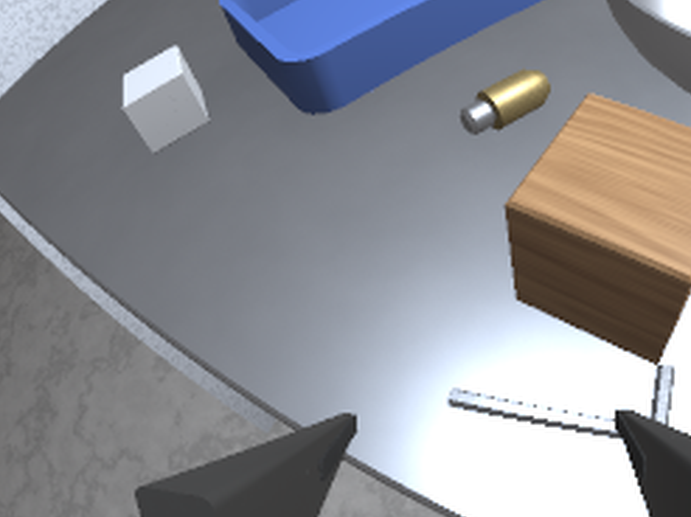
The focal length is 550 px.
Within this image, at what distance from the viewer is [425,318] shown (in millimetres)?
213

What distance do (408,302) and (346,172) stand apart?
84 mm

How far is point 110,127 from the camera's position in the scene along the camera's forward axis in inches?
15.09

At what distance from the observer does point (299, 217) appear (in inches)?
10.47

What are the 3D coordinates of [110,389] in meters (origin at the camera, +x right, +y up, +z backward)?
(-0.646, -0.339, -1.380)

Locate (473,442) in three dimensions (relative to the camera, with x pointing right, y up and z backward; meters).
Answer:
(0.042, -0.064, -0.179)

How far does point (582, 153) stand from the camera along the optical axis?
160 millimetres

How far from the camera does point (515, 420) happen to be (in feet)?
0.57

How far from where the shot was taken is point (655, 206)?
0.460 feet

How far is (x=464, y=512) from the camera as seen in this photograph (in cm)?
16.6

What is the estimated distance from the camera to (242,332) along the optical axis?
23.8 cm

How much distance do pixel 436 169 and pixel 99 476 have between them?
1333mm
